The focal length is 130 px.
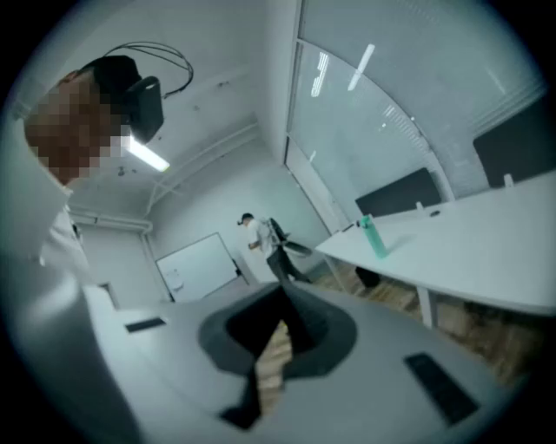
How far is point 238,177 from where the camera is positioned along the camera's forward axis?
2.96 m

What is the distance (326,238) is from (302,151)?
1.77m

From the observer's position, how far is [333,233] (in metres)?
2.93

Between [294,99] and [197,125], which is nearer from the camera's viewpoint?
[294,99]

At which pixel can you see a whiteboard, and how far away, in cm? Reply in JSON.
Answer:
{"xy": [198, 264], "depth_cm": 183.4}

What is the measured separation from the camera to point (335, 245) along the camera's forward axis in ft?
3.82

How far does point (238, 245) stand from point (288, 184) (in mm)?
1728

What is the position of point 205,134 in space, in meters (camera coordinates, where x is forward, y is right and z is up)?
(2.262, -1.571, 1.778)

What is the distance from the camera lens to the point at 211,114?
191.4 centimetres

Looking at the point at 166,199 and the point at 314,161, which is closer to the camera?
the point at 314,161

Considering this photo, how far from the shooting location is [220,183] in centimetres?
294.8

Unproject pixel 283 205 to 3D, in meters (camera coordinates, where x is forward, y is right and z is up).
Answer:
(2.699, 0.081, 0.266)

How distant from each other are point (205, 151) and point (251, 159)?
108.8 centimetres

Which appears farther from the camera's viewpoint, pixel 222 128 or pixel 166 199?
pixel 166 199

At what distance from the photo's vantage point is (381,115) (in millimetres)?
569

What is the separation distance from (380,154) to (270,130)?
2181mm

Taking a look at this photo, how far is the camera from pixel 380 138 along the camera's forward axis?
0.69 m

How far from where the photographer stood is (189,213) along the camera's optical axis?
9.369ft
